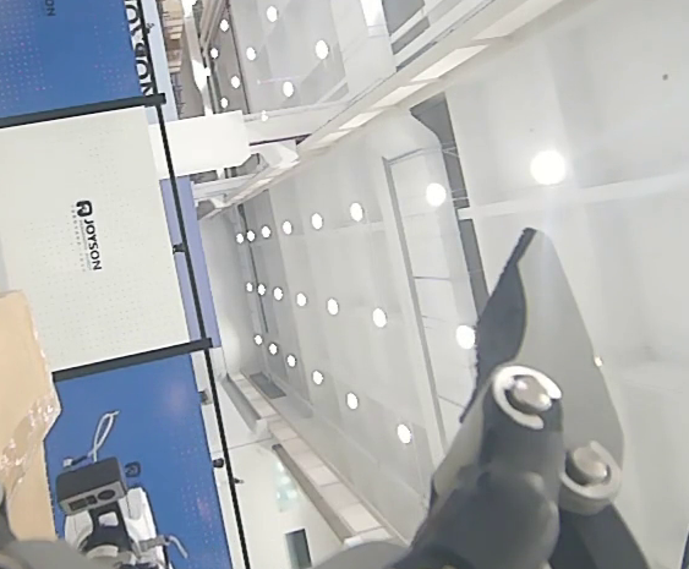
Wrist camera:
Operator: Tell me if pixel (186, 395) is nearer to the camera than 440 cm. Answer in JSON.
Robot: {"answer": true}
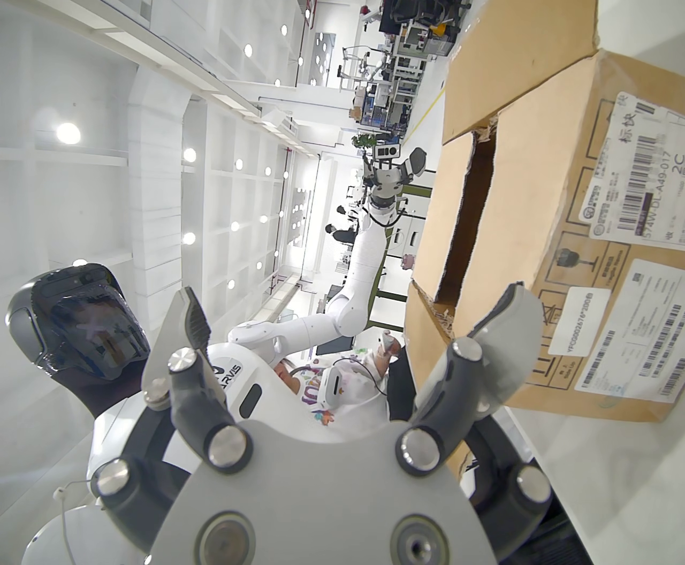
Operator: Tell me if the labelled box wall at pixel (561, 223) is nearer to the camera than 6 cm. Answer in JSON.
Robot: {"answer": false}
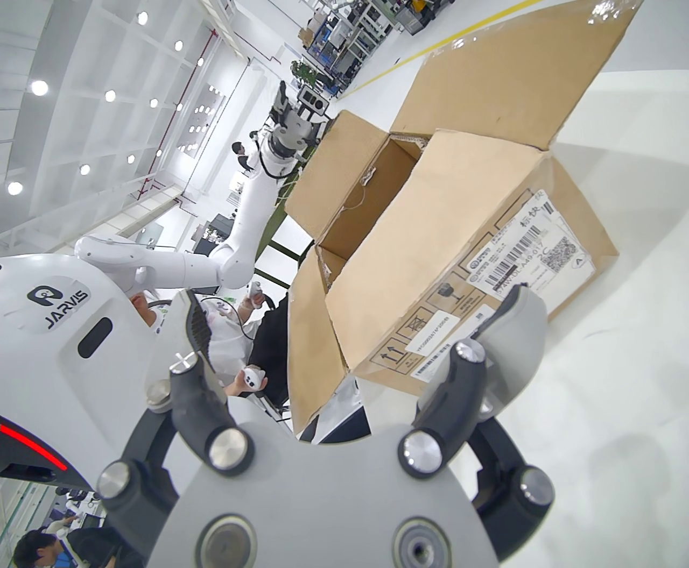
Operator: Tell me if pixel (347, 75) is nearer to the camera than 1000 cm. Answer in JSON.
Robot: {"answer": true}
